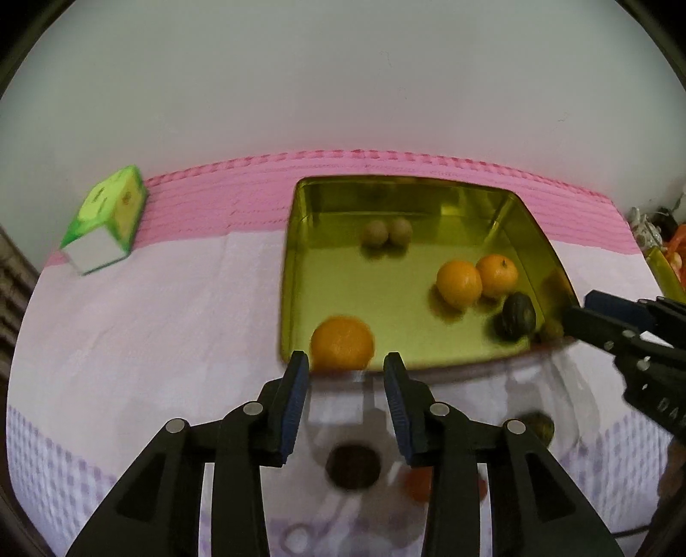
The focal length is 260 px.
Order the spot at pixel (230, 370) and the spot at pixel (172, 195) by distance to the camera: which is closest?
the spot at pixel (230, 370)

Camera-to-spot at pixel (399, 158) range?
32.3 centimeters

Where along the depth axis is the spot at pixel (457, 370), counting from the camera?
17.6 centimeters

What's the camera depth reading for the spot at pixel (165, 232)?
25.3 centimeters

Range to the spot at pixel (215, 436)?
6.6 centimeters

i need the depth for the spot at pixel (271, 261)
22.9 centimeters

